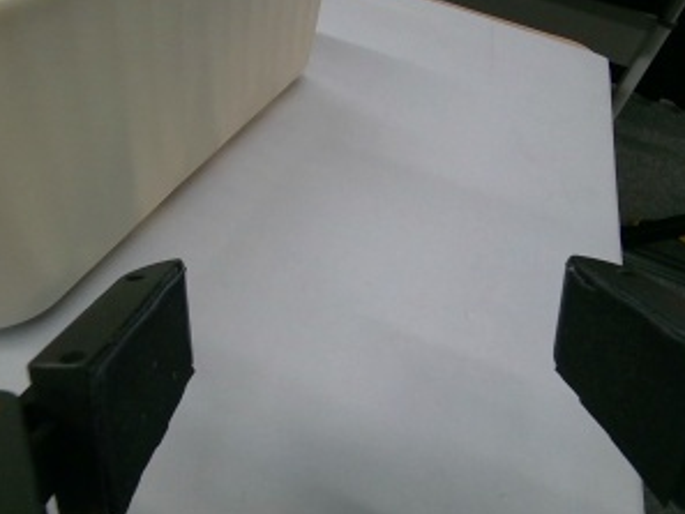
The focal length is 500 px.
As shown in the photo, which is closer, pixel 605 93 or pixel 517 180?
pixel 517 180

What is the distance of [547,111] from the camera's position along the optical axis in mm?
308

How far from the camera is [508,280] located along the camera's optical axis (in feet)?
0.653

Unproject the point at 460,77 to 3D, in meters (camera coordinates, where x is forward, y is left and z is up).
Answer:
(0.318, -0.075, 0.115)

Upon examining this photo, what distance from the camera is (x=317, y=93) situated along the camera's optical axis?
0.269m

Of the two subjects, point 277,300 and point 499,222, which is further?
point 499,222

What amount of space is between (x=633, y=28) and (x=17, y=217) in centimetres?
179.1

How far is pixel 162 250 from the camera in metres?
0.175

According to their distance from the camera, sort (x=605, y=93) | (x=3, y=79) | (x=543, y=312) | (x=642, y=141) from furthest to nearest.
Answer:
1. (x=642, y=141)
2. (x=605, y=93)
3. (x=543, y=312)
4. (x=3, y=79)

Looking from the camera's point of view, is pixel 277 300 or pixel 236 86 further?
pixel 236 86

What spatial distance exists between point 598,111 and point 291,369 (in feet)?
0.911

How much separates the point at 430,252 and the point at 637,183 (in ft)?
5.209

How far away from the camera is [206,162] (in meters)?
0.211

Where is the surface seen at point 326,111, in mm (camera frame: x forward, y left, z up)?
(259, 8, 75)

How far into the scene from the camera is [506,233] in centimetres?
21.8

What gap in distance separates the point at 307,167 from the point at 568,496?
0.156 metres

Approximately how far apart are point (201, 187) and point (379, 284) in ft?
0.267

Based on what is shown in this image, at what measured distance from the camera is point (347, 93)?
0.276 metres

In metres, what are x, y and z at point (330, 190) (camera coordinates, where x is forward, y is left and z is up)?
(0.215, 0.005, 0.029)

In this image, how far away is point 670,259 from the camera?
4.271 ft

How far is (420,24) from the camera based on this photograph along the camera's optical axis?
1.205 feet

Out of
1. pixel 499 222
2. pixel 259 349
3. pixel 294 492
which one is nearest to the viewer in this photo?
pixel 294 492

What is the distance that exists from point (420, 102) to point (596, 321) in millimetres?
222
